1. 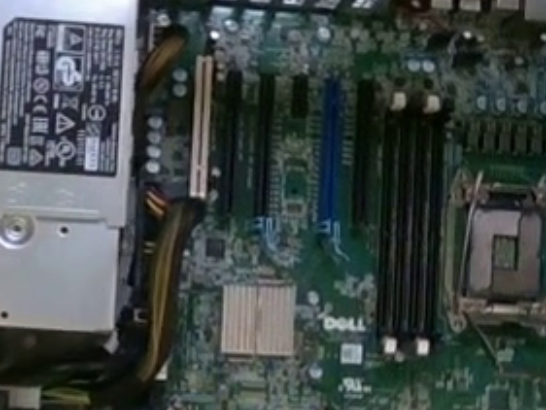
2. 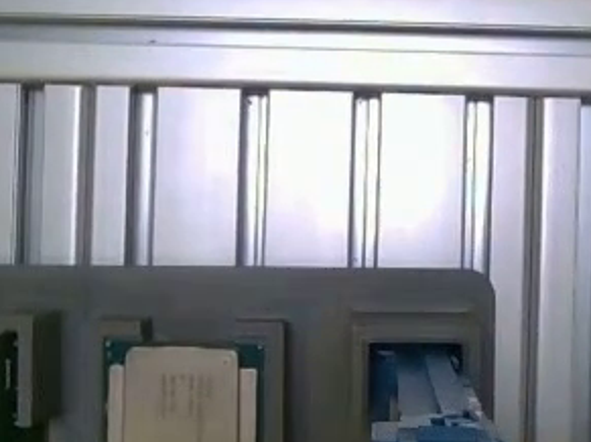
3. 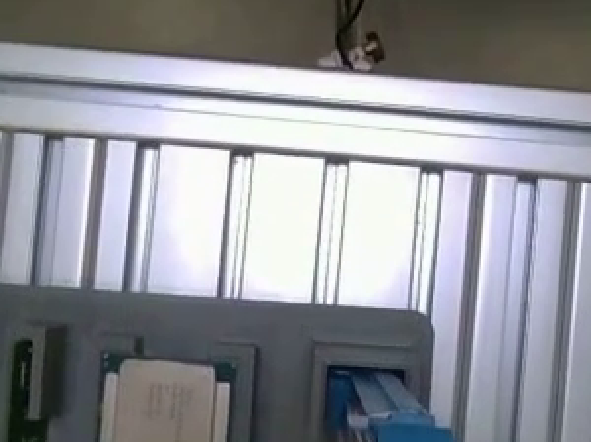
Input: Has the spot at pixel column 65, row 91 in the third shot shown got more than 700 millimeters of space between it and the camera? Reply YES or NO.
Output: NO.
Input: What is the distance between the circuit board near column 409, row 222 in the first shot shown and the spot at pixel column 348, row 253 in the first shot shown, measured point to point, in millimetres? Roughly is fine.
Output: Roughly 43 millimeters.
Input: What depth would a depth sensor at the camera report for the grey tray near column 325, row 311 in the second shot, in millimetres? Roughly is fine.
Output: The camera is 273 millimeters from the grey tray near column 325, row 311 in the second shot.
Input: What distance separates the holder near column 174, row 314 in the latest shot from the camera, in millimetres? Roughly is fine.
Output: It's roughly 313 millimeters from the lens.
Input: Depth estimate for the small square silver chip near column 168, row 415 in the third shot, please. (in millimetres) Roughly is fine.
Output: 295 millimeters from the camera.
